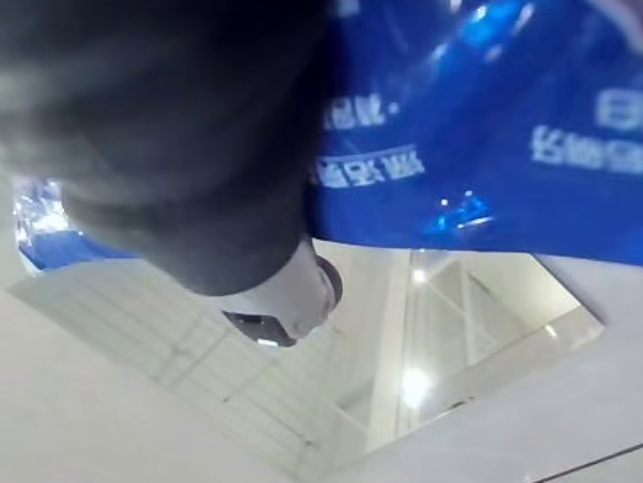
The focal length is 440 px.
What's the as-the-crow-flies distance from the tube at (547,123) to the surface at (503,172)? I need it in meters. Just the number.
0.011
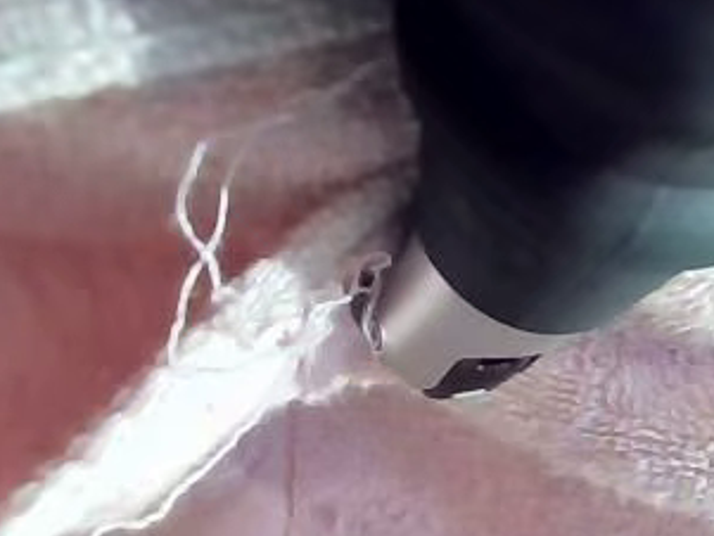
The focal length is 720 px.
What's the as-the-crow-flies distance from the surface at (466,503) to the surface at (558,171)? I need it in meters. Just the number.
0.072
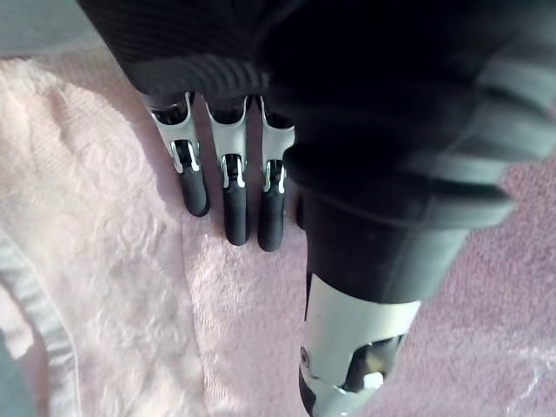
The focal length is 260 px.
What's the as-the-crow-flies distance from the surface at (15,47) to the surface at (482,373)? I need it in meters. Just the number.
0.297
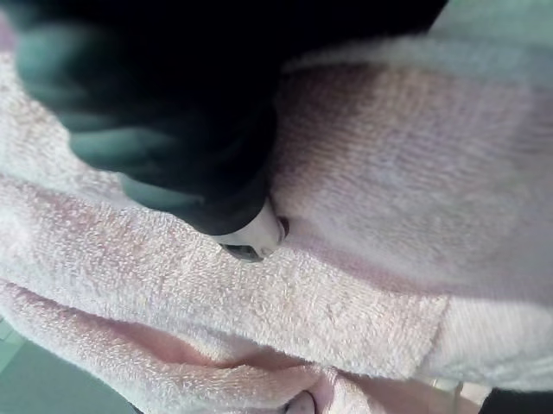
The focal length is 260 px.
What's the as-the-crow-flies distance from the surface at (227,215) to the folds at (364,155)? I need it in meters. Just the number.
0.046
